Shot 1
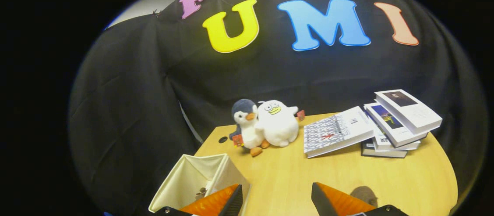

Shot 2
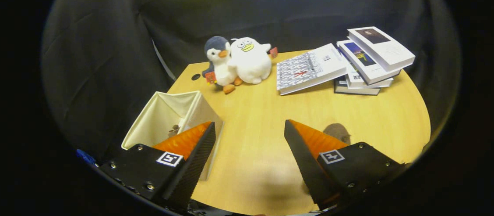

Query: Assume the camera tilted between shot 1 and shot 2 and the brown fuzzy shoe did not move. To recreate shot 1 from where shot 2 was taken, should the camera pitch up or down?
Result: up
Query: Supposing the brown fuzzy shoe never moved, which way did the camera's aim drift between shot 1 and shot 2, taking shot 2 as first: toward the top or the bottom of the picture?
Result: the top
